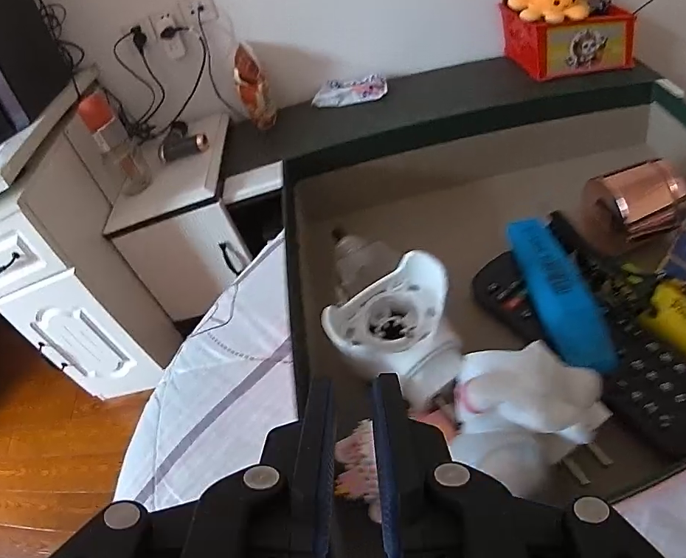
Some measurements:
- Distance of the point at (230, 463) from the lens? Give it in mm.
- 208 mm.
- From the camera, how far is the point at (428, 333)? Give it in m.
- 0.181 m.
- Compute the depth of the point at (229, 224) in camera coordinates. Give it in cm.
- 97.4 cm.
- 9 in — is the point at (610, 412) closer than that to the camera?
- Yep.
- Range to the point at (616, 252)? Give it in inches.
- 8.7 in.
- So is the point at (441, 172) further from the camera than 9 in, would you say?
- Yep.
